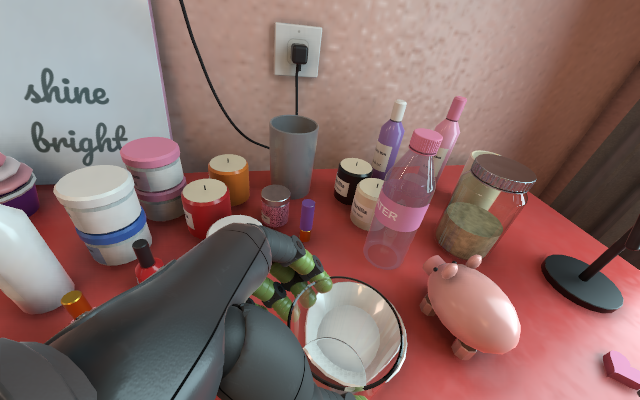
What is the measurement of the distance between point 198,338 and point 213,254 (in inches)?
1.41

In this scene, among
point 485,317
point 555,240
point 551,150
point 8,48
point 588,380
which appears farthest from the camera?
point 551,150

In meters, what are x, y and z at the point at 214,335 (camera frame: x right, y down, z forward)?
(-0.030, 0.038, 0.078)

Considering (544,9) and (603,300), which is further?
(544,9)

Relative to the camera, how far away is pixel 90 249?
13.09 inches

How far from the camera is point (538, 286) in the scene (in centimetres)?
40.8

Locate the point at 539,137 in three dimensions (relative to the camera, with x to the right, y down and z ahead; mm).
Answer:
(636, -181, 791)

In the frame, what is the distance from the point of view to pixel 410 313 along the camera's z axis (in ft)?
1.139

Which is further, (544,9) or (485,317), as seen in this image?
(544,9)

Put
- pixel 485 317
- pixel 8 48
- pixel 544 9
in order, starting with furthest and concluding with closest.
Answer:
pixel 544 9 → pixel 8 48 → pixel 485 317

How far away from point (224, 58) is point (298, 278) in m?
0.441

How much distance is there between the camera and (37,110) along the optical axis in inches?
16.19

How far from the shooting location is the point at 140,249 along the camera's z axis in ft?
0.966

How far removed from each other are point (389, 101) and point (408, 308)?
441 mm

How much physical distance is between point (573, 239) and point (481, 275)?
0.351m

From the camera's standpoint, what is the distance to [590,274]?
401mm

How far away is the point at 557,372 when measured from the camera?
0.309 m

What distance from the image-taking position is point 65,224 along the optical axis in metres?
0.396

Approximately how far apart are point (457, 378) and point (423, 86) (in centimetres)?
54.8

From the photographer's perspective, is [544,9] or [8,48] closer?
[8,48]

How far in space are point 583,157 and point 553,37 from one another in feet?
1.427

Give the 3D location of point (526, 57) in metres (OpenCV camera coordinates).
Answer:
(0.471, -0.325, 0.623)

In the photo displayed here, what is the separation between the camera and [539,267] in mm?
441
